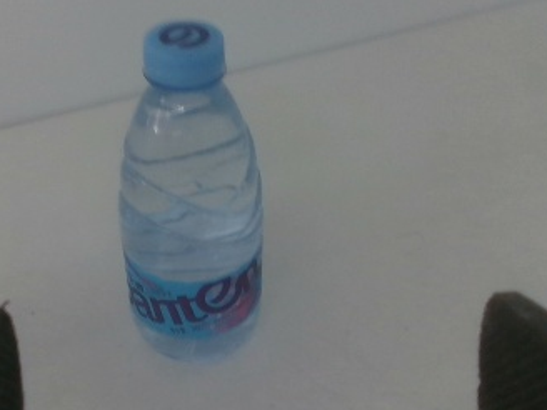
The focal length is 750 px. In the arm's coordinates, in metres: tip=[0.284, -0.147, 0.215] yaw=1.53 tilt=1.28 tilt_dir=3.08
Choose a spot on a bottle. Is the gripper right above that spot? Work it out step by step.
Bottle: pixel (189, 204)
Going straight down, the gripper lands: below the picture
Offset right in the picture ≈ -0.013 m
Offset up in the picture ≈ 0.162 m
Picture right, in the arm's axes = (cos(yaw), sin(yaw)) = (cos(1.53), sin(1.53)) = (0.041, 0.999)
Picture up, in the arm's axes = (-sin(yaw), cos(yaw)) = (-0.999, 0.041)
Move = offset right × picture right + offset up × picture up = -0.013 × (0.041, 0.999) + 0.162 × (-0.999, 0.041) = (-0.162, -0.006) m
Target = tip + move = (0.284, -0.147) + (-0.162, -0.006) = (0.122, -0.153) m
Distance to move = √((-0.162)² + (-0.006)²) = 0.162 m
Lined up (within 0.02 m)? 0.162 ≥ 0.02, so no
